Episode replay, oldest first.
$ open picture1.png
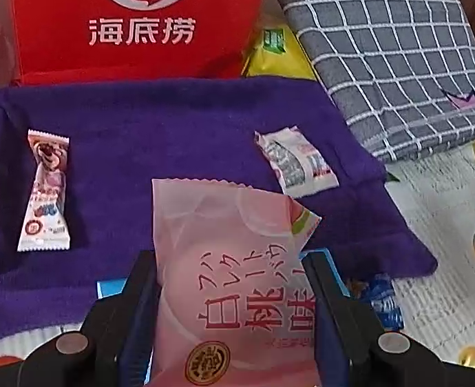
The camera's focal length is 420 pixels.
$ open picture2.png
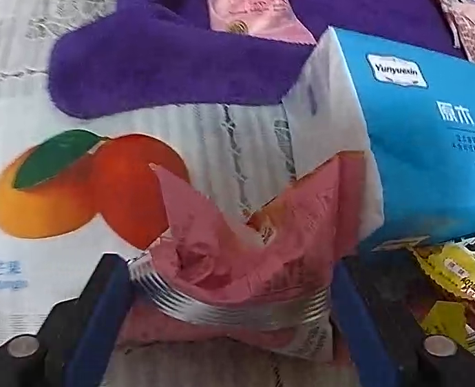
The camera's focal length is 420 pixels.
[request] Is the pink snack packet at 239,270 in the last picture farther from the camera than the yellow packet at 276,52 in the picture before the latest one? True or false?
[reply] False.
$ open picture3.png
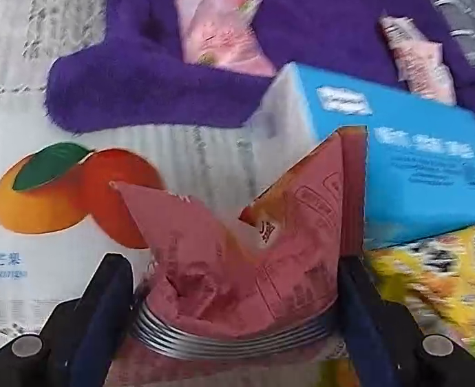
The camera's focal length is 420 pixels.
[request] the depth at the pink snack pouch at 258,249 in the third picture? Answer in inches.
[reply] Approx. 4.3 inches.
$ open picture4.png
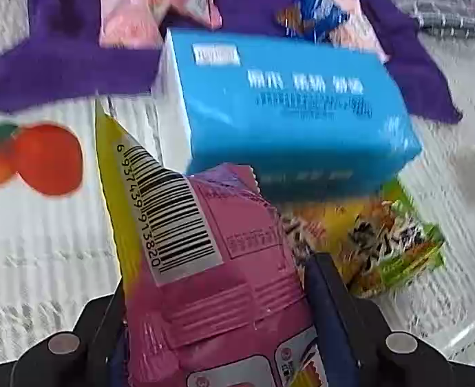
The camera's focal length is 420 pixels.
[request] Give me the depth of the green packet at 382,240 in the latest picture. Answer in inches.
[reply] Approx. 8.7 inches.
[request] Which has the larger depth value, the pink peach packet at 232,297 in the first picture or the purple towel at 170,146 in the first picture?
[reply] The purple towel.
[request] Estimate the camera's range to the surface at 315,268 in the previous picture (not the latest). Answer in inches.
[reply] Approx. 4.0 inches.
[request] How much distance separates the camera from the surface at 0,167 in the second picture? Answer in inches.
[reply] Approx. 6.0 inches.
